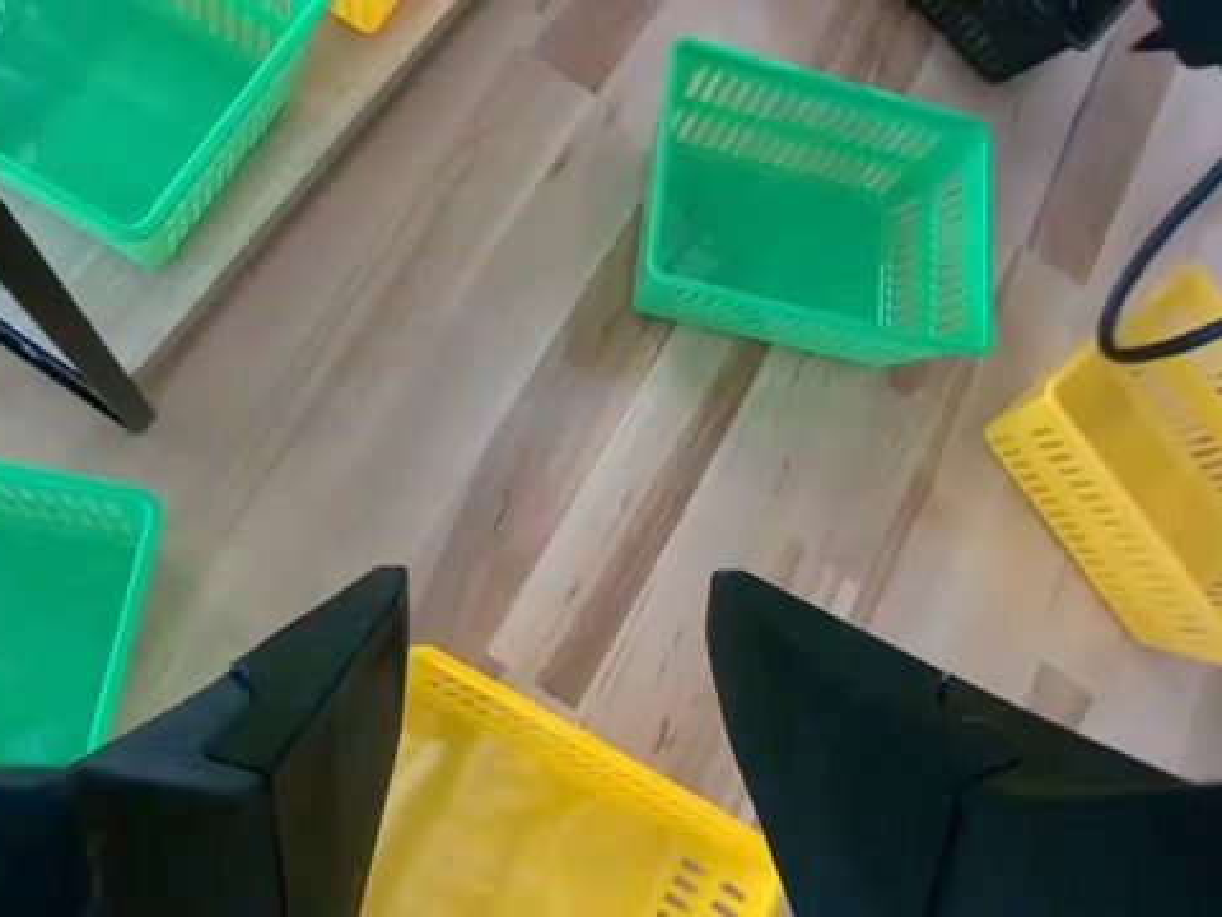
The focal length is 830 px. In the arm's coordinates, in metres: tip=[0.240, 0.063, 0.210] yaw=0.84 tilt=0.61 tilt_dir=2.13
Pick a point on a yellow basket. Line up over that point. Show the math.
Yellow basket: pixel (1151, 454)
Where the gripper would land: (419, 644)
Gap right in the picture ≈ 0.366 m
Gap up in the picture ≈ 0.093 m
Picture right, in the arm's axes = (cos(yaw), sin(yaw)) = (cos(0.84), sin(0.84)) = (0.667, 0.745)
Picture up, in the arm's axes = (-sin(yaw), cos(yaw)) = (-0.745, 0.667)
Move = gap right × picture right + gap up × picture up = 0.366 × (0.667, 0.745) + 0.093 × (-0.745, 0.667) = (0.175, 0.335) m
Target = tip + move = (0.240, 0.063) + (0.175, 0.335) = (0.415, 0.398) m
Distance to move = √(0.175² + 0.335²) = 0.378 m
Already lined up (within 0.02 m)? 0.378 ≥ 0.02, so no
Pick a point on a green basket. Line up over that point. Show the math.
Green basket: pixel (818, 220)
Where the gripper would land: (419, 644)
Gap right in the picture ≈ 0.189 m
Gap up in the picture ≈ 0.201 m
Picture right, in the arm's axes = (cos(yaw), sin(yaw)) = (cos(0.84), sin(0.84)) = (0.667, 0.745)
Picture up, in the arm's axes = (-sin(yaw), cos(yaw)) = (-0.745, 0.667)
Move = gap right × picture right + gap up × picture up = 0.189 × (0.667, 0.745) + 0.201 × (-0.745, 0.667) = (-0.024, 0.275) m
Target = tip + move = (0.240, 0.063) + (-0.024, 0.275) = (0.216, 0.338) m
Distance to move = √((-0.024)² + 0.275²) = 0.276 m
Already lined up (within 0.02 m)? 0.276 ≥ 0.02, so no
